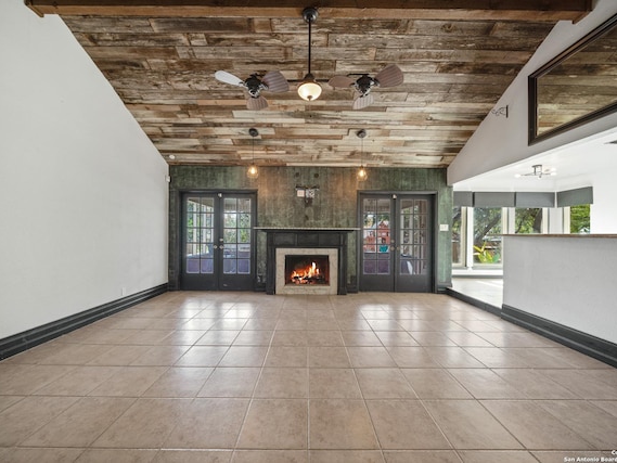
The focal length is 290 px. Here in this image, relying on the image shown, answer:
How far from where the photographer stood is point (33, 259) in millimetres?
3192

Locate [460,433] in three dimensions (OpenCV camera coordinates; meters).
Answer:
(0.99, 1.31, 1.85)

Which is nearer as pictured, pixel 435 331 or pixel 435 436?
pixel 435 436

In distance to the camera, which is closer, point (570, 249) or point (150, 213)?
point (570, 249)

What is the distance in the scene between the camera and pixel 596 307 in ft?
10.0

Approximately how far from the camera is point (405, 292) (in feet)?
20.9

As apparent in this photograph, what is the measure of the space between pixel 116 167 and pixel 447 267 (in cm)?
659

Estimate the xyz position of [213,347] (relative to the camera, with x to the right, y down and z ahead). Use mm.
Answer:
(-1062, 1292, 3190)

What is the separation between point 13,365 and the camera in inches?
109

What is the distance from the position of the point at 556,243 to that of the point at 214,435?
4.28 meters

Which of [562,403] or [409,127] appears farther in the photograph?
[409,127]

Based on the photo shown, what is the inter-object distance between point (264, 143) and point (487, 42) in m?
3.75

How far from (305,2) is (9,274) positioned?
13.6ft

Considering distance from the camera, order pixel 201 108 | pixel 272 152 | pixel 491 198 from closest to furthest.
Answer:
pixel 201 108
pixel 272 152
pixel 491 198

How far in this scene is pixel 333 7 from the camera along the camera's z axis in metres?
3.01

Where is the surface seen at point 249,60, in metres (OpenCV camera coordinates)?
(-0.79, -2.31, 3.86)

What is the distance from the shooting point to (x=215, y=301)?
530 centimetres

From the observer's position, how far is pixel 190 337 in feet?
11.4

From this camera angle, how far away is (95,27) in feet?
11.7

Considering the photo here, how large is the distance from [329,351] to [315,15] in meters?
3.58

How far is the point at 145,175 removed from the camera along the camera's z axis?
17.8 ft

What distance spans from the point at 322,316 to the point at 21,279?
365 cm

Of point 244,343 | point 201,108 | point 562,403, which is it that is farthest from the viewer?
point 201,108
